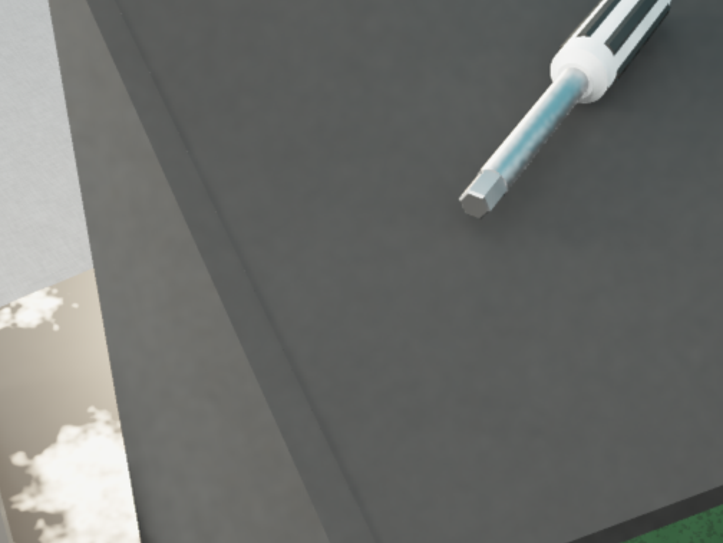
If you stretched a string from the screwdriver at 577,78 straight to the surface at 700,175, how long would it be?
Around 4.3 centimeters.
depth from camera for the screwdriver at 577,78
The depth is 31.1 centimeters.
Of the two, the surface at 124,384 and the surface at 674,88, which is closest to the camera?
That's the surface at 674,88.
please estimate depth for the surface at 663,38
I'd estimate 35.3 centimeters.
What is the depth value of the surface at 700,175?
About 30.2 centimeters from the camera.
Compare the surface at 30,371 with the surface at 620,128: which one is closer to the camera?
The surface at 620,128 is in front.
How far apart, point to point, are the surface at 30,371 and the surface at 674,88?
Around 59.7 centimeters.
